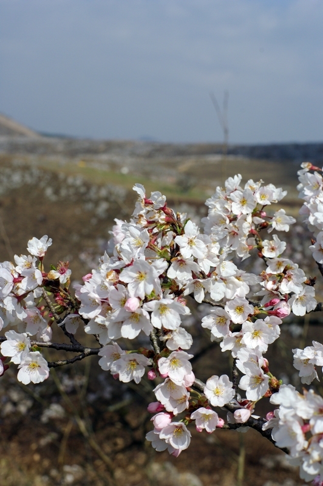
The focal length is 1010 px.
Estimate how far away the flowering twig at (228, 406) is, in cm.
100.0
